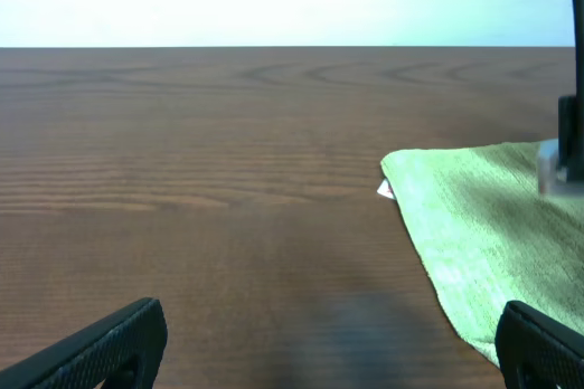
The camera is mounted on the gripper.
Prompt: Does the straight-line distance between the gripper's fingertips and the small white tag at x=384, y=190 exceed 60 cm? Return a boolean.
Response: false

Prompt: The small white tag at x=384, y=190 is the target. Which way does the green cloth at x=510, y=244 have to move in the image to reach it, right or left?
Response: left

